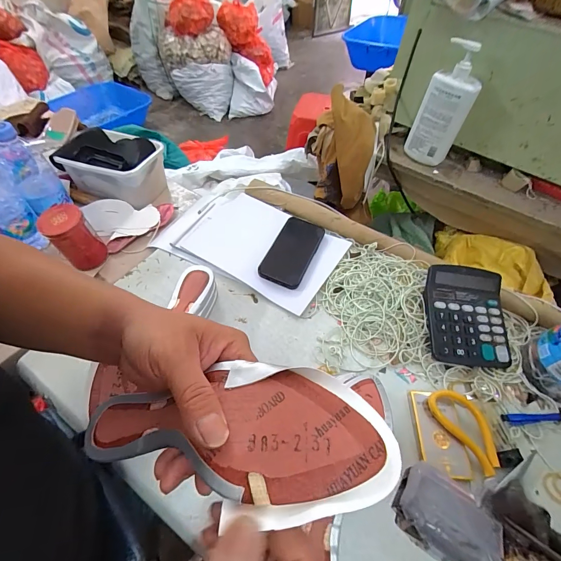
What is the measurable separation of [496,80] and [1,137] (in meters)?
0.994

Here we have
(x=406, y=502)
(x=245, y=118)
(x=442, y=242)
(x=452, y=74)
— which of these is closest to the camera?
(x=406, y=502)

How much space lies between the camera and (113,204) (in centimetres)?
67.3

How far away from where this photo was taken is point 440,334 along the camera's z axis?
46.0cm

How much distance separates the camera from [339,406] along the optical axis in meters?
0.208

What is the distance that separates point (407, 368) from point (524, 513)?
26.0 centimetres

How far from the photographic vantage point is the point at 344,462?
0.627 ft

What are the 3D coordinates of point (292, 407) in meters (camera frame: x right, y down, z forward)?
(0.008, 0.082, 0.209)

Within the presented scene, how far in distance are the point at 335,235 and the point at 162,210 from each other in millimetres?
357

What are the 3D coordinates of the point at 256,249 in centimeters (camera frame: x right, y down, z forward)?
(-4.3, -5.6, 57.6)

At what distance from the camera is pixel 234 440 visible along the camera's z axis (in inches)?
7.97

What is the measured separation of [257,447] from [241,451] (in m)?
0.010

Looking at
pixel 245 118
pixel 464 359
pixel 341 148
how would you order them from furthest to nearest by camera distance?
1. pixel 245 118
2. pixel 341 148
3. pixel 464 359

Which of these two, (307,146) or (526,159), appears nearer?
(526,159)

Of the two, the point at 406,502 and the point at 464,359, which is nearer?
the point at 406,502

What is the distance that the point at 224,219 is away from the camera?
2.087 feet

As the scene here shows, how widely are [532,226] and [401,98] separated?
47.9cm

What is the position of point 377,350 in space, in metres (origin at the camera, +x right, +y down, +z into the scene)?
(0.143, 0.103, 0.481)

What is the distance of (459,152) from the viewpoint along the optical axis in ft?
2.951

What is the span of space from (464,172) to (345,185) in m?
0.320

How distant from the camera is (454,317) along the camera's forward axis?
0.472 m

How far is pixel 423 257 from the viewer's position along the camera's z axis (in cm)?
56.2

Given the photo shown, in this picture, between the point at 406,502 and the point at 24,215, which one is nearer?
the point at 406,502
